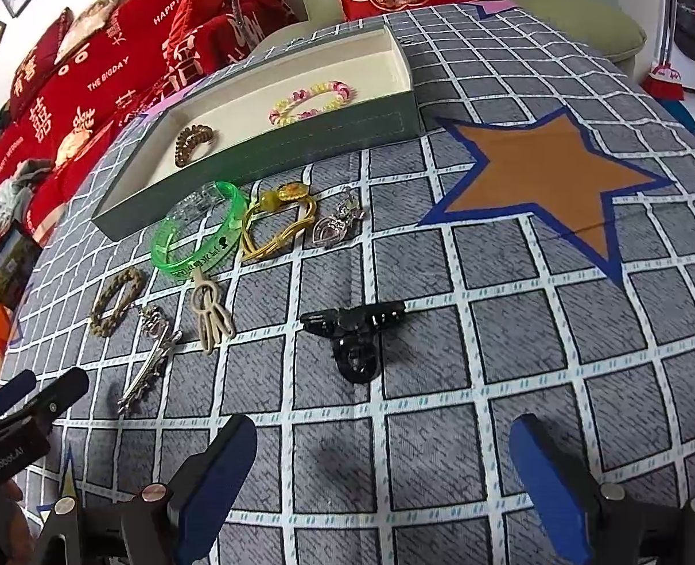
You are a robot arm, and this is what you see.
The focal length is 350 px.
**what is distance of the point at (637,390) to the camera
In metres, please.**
0.097 m

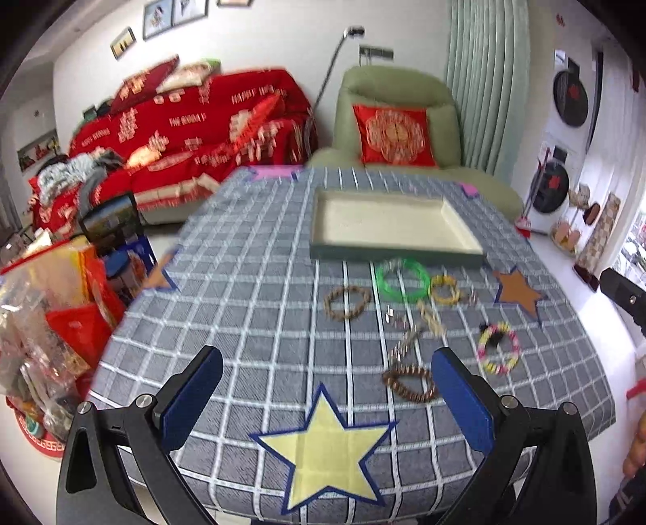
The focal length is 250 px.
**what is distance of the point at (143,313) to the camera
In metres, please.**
0.282 m

